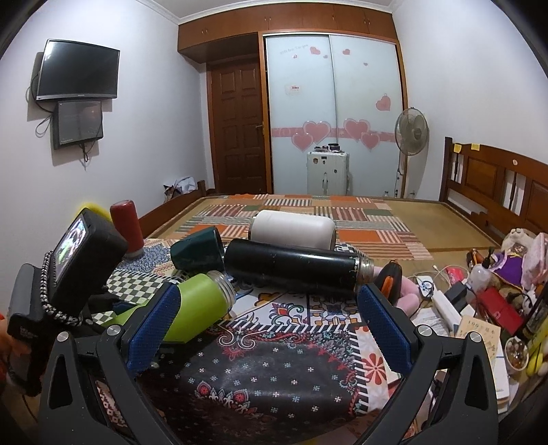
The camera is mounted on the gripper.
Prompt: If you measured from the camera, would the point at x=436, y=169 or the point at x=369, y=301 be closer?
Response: the point at x=369, y=301

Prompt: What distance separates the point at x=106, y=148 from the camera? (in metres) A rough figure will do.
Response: 1.1 m

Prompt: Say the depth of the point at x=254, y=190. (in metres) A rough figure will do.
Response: 3.0 m

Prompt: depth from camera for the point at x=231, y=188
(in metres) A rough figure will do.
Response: 3.0 m

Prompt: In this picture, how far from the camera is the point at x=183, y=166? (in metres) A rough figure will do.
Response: 2.3 m

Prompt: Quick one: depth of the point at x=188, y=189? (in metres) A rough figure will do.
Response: 2.0 m

